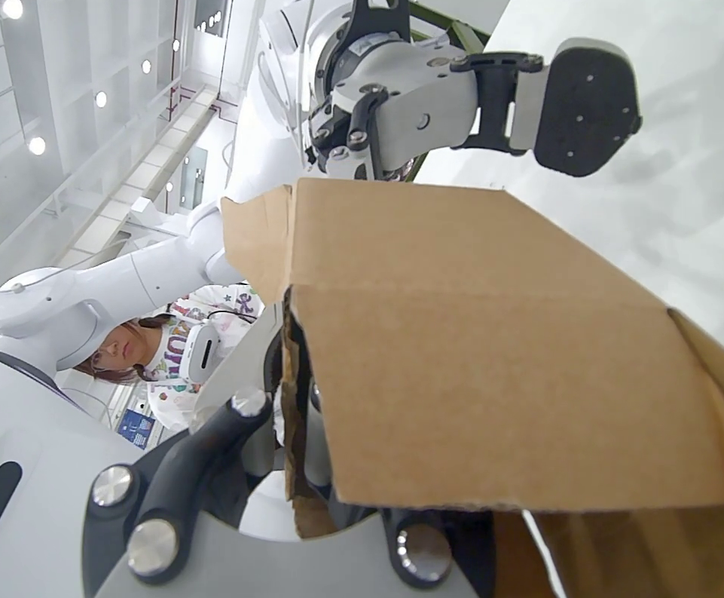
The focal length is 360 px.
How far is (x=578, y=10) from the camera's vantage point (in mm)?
305

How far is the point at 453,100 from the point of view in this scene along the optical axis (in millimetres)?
187

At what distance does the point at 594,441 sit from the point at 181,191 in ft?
21.275

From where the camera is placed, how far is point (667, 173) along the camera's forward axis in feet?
0.725

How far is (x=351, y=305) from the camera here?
0.065m

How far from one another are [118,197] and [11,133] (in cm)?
153.1

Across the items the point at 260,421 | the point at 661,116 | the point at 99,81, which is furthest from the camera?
the point at 99,81

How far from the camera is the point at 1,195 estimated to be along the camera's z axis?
11.456 ft

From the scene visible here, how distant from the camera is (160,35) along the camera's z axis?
4.834m

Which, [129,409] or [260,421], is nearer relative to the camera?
[260,421]

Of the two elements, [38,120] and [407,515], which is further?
[38,120]

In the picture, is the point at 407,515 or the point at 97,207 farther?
the point at 97,207

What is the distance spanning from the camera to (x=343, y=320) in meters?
0.063

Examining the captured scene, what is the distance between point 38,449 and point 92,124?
5.822 m

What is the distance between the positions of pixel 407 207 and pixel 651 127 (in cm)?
22.1

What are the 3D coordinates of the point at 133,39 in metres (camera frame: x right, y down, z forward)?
(-3.188, -3.694, 4.417)

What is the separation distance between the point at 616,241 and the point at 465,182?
214 millimetres

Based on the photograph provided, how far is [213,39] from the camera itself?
5087 millimetres

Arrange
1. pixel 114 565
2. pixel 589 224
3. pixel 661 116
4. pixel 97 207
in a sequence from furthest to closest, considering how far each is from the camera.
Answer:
pixel 97 207 → pixel 589 224 → pixel 661 116 → pixel 114 565

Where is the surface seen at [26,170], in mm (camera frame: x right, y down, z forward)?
(-4098, -1603, 3681)

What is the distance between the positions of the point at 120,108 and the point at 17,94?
56.44 inches

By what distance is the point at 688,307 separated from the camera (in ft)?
0.653

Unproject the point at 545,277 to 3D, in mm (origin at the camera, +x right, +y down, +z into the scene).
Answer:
(38, -5, 79)
